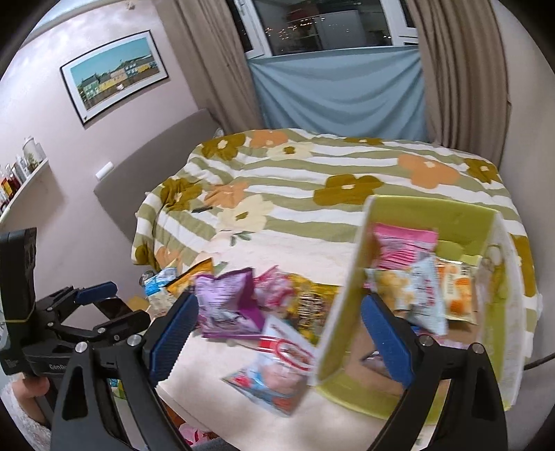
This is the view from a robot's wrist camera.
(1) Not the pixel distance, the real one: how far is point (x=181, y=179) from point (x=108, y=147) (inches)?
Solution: around 22.4 in
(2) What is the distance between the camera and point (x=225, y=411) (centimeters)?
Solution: around 25.1 cm
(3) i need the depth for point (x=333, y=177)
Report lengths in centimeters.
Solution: around 85.7 cm
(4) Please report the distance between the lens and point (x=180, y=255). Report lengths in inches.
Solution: around 35.1 in
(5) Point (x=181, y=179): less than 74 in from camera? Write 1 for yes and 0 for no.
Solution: 1
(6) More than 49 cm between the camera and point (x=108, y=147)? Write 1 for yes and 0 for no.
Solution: 1
